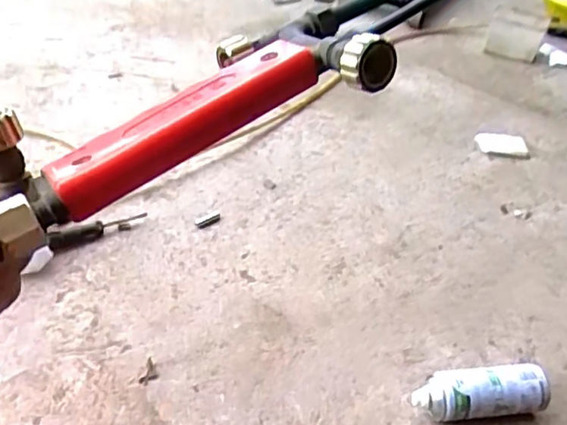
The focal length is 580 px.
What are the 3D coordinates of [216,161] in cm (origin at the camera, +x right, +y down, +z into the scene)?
(-13.6, -10.4, 118.3)

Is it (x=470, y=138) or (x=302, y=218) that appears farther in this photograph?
(x=470, y=138)

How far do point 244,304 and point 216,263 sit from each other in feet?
0.32

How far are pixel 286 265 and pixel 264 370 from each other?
0.673 feet

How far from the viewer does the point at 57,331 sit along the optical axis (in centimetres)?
88.1

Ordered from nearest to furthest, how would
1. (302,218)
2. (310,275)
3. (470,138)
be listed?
(310,275) < (302,218) < (470,138)

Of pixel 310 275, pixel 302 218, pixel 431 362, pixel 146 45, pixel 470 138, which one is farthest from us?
pixel 146 45

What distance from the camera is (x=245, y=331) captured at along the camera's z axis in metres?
0.91

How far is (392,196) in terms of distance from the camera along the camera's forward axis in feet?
3.71

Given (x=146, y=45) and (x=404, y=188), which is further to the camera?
(x=146, y=45)

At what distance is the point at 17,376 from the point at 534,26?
54.16 inches

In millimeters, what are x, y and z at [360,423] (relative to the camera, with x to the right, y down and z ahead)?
(106, 291, 807)

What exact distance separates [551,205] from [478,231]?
17.4 cm

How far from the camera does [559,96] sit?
1.40 m

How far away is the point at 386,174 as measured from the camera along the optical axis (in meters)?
1.18

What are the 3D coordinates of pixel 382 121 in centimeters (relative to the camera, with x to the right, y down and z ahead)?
(21.9, -20.1, 129.6)

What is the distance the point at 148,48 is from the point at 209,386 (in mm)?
932

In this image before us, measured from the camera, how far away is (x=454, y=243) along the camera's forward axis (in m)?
1.05

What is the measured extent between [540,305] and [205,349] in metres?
0.55

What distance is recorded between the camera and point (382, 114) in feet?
4.31

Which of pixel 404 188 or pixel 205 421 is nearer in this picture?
pixel 205 421

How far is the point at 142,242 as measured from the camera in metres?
1.02

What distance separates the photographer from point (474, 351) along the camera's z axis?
2.958ft
